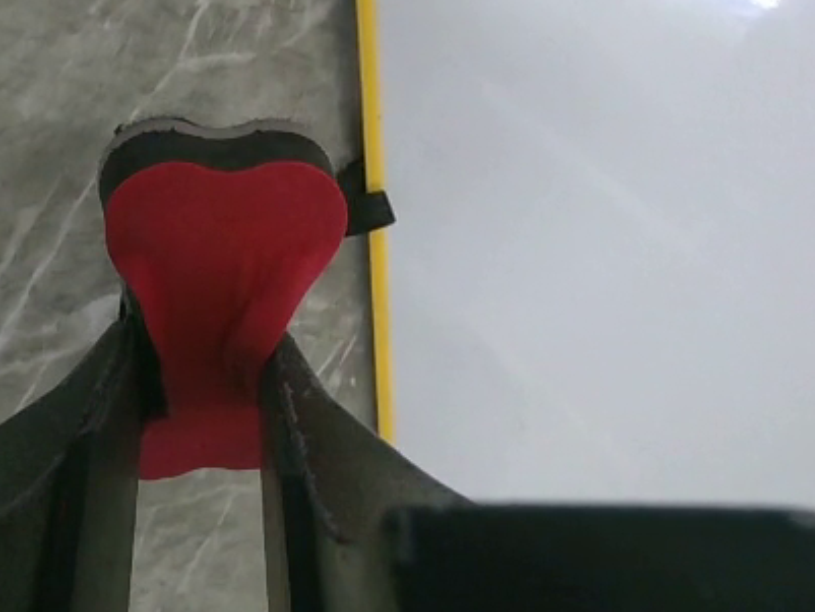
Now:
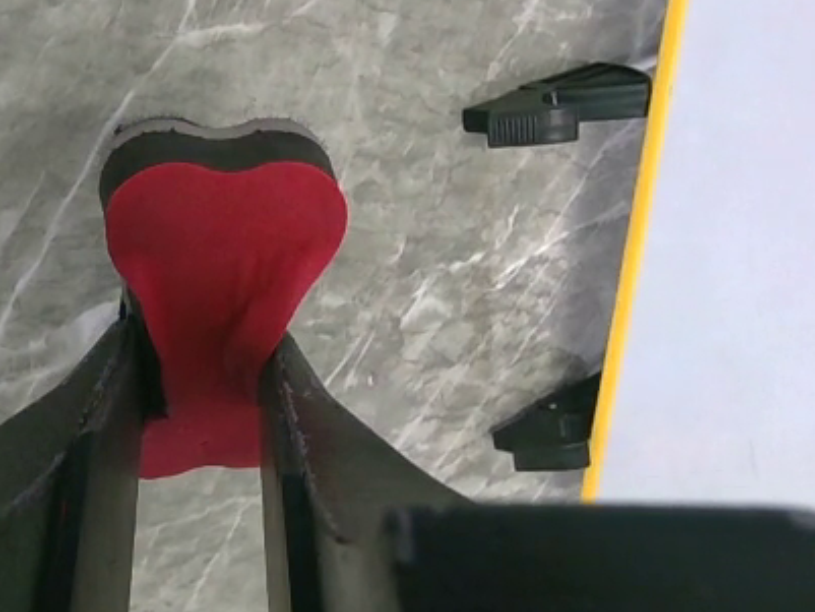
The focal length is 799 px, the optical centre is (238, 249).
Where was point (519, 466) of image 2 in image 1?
hidden
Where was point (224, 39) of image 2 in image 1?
[219, 66]
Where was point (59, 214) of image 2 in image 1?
[72, 213]
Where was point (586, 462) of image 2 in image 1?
hidden
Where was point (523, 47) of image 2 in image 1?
hidden
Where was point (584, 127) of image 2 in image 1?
hidden
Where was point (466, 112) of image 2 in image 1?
hidden
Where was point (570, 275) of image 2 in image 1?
hidden
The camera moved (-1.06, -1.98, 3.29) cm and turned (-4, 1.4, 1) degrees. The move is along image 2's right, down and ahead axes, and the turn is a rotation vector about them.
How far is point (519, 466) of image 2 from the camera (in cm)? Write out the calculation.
Same point in image 1: hidden, so can't triangulate
Depth ≈ 35.2 cm
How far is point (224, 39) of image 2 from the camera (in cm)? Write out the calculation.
Same point in image 1: (219, 66)
Lens distortion: small
Without the rotation = (219, 66) rotated by (4, -1.4, -1) degrees = (195, 7)
Disparity in y = 7 − 39 = -32 px
Pixels from centre = 7 − 249 = -242 px
Depth = (focal length × move down − pixels from centre × move ahead) / disparity = (799 × (-1.98) − (-242) × 3.29) / (-32) = (-1582.02 − (-796.18)) / (-32) = -785.84 / (-32) = 24.6 cm
